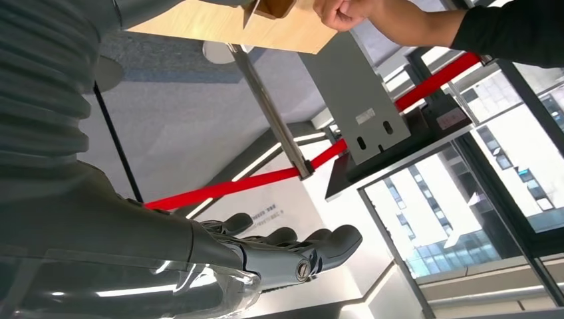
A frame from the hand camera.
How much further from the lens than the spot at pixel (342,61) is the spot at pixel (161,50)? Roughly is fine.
about 46 cm

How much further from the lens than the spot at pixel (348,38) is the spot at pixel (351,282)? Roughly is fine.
about 192 cm

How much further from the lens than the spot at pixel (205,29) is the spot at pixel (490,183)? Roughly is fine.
about 242 cm

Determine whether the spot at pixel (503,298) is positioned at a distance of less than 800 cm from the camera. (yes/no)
yes

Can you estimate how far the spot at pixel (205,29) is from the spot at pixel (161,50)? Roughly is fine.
about 125 cm

